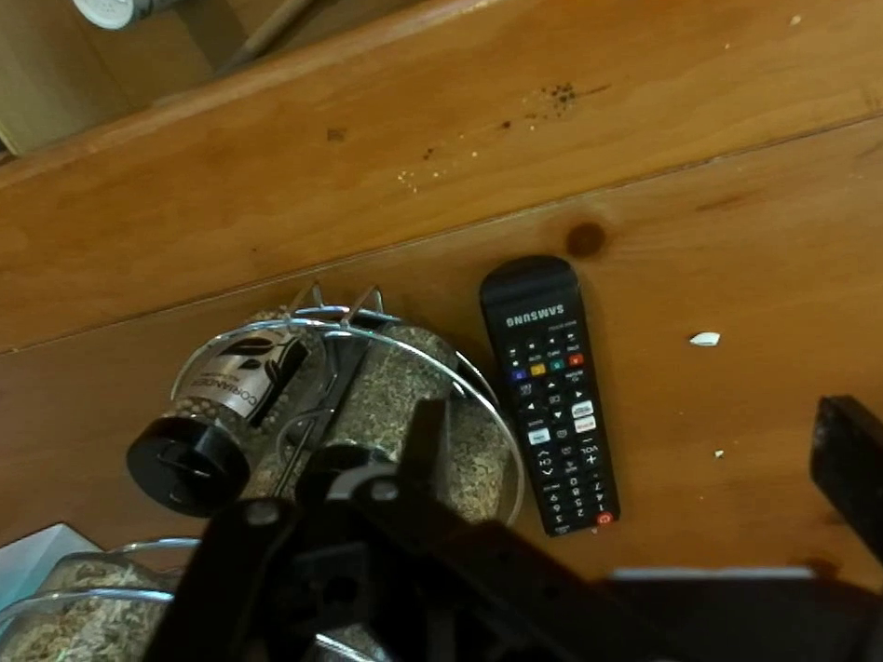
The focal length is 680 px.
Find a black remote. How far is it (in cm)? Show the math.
Position in the image: (551, 397)
Opposite edges: (509, 403), (597, 385)
Span in pixels = sqrt((597 - 509)**2 + (403 - 385)**2) = 90 px
Real span ~ 4.2 cm
Depth = focal length * real span / span in pixels = 680 * 4.2 / 90 = 31.7 cm
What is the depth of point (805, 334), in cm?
31.3
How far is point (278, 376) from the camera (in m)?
0.298
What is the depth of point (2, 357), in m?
0.399
